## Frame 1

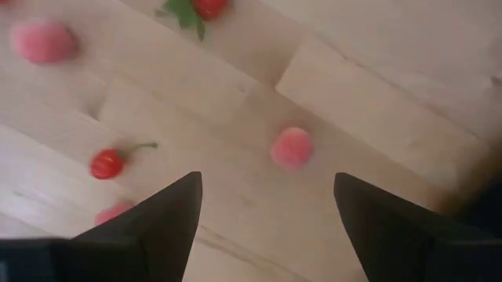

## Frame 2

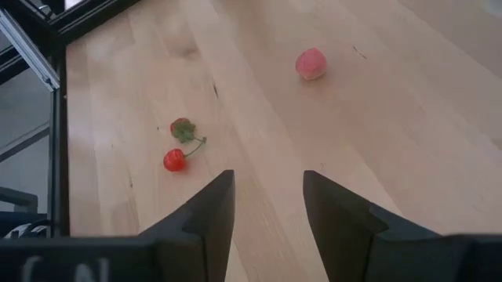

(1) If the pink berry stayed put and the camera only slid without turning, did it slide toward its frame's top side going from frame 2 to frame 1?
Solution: yes
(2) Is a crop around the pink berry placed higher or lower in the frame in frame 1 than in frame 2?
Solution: lower
